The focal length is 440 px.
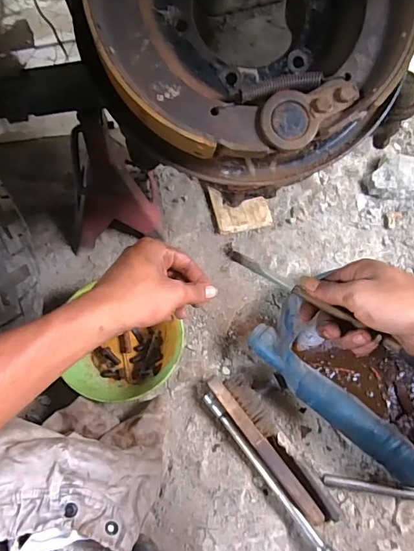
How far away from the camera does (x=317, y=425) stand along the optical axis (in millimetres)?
667

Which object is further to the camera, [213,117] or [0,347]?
[213,117]

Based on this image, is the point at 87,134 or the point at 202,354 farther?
the point at 202,354

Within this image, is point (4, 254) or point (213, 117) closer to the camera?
point (213, 117)

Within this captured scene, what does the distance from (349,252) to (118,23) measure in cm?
60.8

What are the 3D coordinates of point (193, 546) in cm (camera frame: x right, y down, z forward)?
(-1.8, 36.5, 58.3)

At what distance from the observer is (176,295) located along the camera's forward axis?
15.20 inches

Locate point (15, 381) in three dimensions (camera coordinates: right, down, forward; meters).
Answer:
(-0.126, 0.070, 0.285)

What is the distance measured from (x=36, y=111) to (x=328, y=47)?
0.389 metres

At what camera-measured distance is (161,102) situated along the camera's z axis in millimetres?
329

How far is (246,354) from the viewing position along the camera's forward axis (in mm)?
722

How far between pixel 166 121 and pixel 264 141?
0.249 ft

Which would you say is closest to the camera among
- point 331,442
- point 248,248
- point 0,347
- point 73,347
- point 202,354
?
point 0,347

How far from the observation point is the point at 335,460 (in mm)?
638

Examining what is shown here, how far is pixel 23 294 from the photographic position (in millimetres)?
613

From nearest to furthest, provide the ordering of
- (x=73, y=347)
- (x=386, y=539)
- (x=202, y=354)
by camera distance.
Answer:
(x=73, y=347) < (x=386, y=539) < (x=202, y=354)

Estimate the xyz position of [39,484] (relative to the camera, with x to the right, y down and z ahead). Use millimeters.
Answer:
(-189, 236, 489)

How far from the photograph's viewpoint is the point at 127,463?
20.61 inches

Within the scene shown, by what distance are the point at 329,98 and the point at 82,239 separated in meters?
0.568

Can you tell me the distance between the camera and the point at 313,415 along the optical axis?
0.675 metres

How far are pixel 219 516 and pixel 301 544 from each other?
11.4 centimetres

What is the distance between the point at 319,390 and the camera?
61.7 centimetres

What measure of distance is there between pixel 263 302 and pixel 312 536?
0.355 metres
